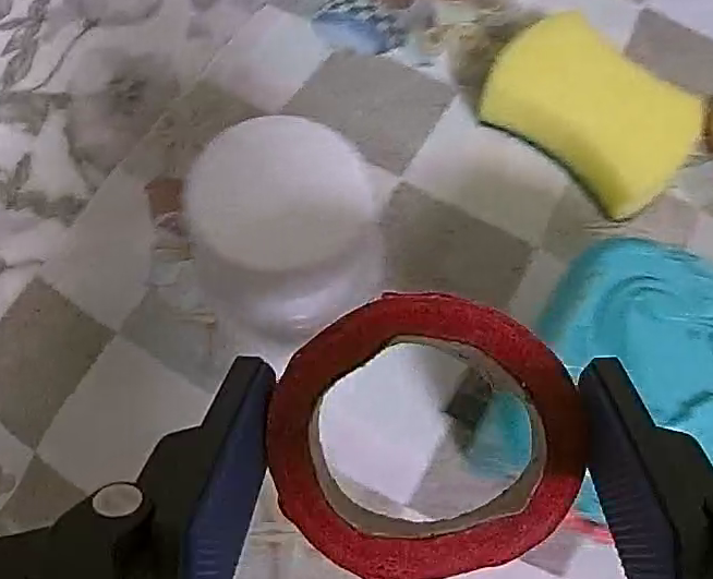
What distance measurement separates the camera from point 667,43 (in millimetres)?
332

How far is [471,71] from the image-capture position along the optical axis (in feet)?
1.046

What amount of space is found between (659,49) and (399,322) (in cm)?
30.1

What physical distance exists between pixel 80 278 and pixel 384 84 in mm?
169

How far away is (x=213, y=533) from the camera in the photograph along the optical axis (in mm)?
83

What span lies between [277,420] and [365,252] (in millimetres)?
83

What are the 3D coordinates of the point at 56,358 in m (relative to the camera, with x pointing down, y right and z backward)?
(0.031, -0.124, -0.257)

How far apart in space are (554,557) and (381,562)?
0.149 metres

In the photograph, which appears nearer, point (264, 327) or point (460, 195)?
point (264, 327)

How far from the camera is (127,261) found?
27.5cm

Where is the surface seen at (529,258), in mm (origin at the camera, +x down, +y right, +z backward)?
(-12, 74, -280)

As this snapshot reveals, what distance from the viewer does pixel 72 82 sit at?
0.311 metres

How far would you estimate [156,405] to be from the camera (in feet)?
0.828

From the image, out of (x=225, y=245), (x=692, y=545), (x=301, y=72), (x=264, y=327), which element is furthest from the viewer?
(x=301, y=72)

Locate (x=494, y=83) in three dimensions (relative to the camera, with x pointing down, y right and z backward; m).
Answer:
(-0.091, 0.061, -0.282)

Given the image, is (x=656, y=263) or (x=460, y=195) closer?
(x=656, y=263)

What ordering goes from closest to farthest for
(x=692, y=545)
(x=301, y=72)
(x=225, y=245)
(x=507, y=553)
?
(x=692, y=545)
(x=507, y=553)
(x=225, y=245)
(x=301, y=72)

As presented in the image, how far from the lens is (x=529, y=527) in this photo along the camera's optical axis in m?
0.113

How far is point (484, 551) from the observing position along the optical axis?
11.2 centimetres

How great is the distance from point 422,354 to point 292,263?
11.0cm

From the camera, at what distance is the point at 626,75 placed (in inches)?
11.12

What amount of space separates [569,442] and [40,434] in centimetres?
21.3

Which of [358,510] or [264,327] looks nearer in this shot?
[358,510]
